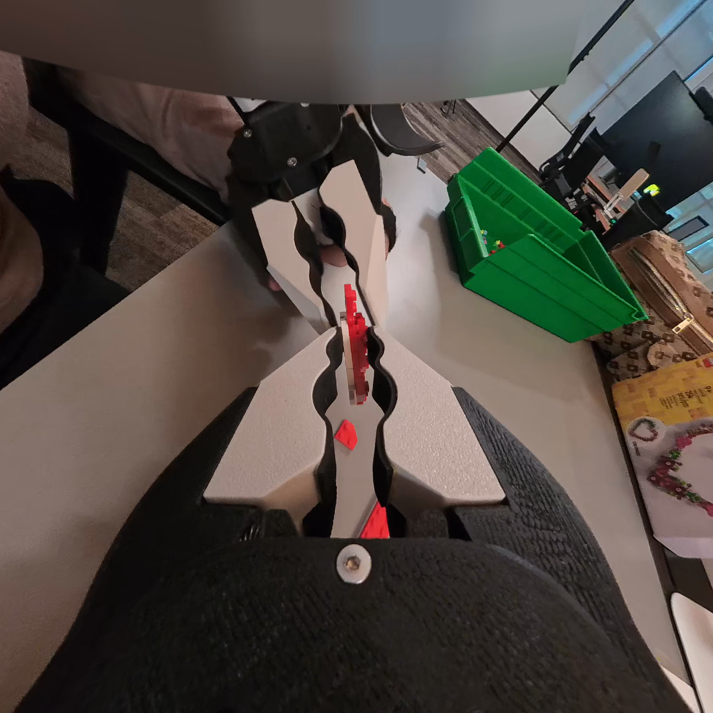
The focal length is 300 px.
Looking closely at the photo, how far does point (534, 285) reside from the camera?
402 mm

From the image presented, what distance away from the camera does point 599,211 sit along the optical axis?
2.761m

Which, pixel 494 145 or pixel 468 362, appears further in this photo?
pixel 494 145

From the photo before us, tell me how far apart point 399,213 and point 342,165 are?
27.7 centimetres

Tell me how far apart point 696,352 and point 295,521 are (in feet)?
2.270

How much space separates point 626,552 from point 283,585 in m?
0.440

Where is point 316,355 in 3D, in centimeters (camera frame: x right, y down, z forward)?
(-1.5, 0.0, 11.1)

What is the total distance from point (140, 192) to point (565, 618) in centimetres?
156.5

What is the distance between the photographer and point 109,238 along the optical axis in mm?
403

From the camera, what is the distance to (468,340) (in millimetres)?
359

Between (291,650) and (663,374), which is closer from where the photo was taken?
(291,650)

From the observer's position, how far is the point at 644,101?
401.8cm

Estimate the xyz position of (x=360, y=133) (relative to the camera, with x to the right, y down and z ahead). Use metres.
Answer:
(0.002, -0.129, 0.173)

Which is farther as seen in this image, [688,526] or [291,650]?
[688,526]

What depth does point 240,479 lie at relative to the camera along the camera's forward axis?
0.223ft

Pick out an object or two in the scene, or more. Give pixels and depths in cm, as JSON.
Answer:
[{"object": "beige tabletop", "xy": [116, 386], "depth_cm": 16.0}]

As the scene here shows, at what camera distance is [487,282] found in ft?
1.320

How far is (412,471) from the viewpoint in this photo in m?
0.070
